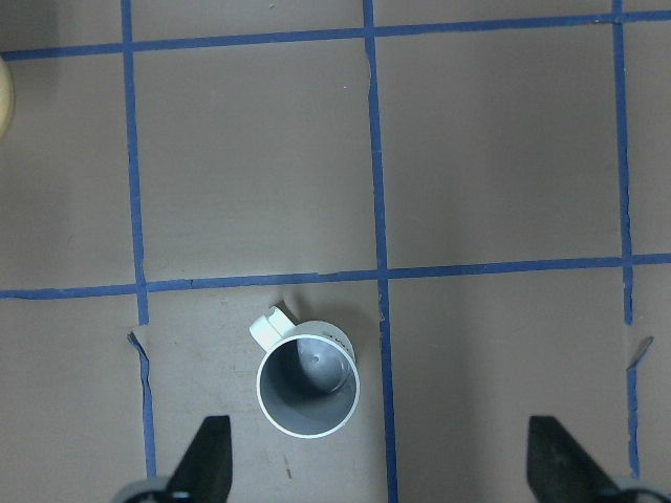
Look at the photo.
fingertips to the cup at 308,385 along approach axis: 31.3 cm
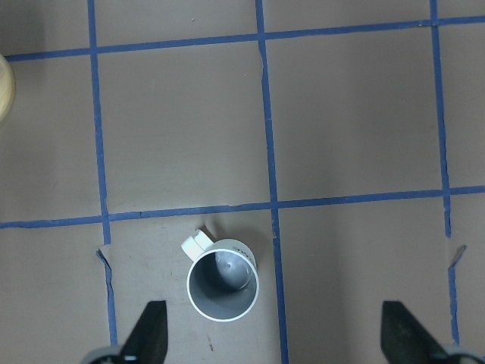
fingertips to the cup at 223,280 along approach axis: 32.6 cm
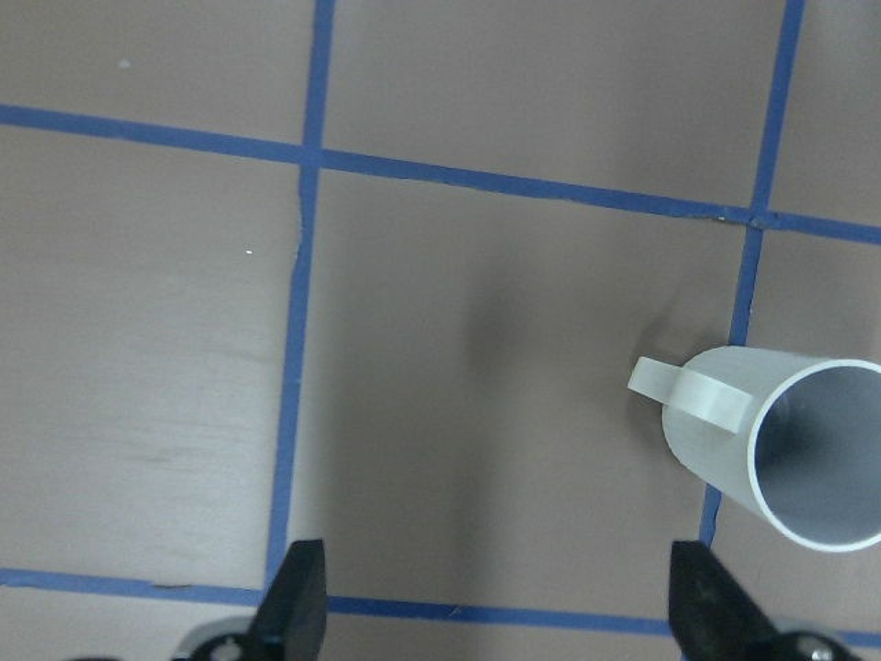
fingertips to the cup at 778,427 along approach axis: 19.5 cm
